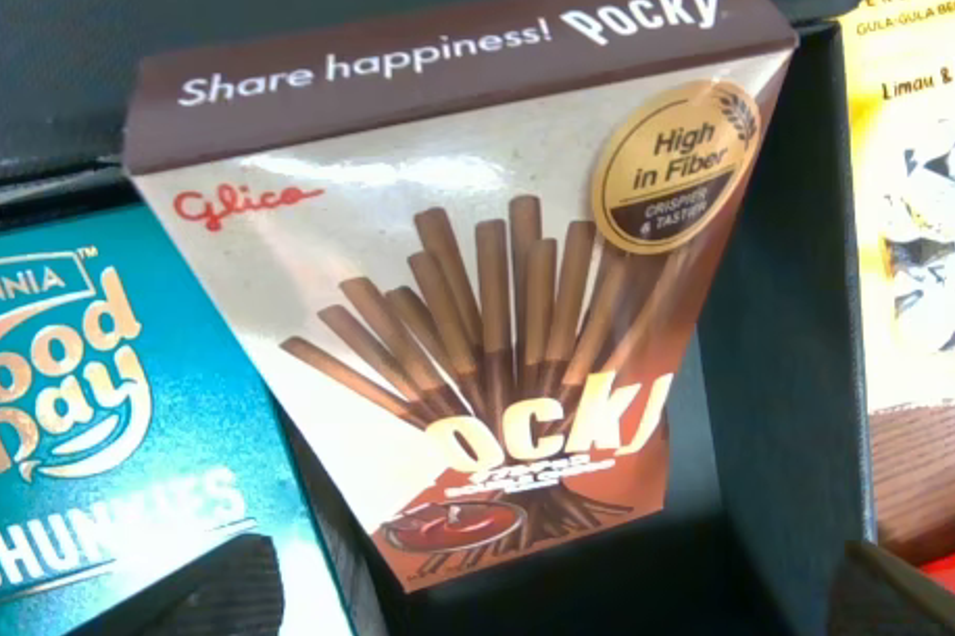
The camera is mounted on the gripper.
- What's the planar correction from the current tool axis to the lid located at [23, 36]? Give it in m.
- It's 0.070m to the left and 0.068m up.
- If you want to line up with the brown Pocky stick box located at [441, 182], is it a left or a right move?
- Left, judging by the image.
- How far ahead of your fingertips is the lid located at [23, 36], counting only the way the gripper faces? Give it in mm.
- Approximately 27mm.
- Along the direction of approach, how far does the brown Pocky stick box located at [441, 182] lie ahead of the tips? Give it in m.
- Looks like 0.007m.
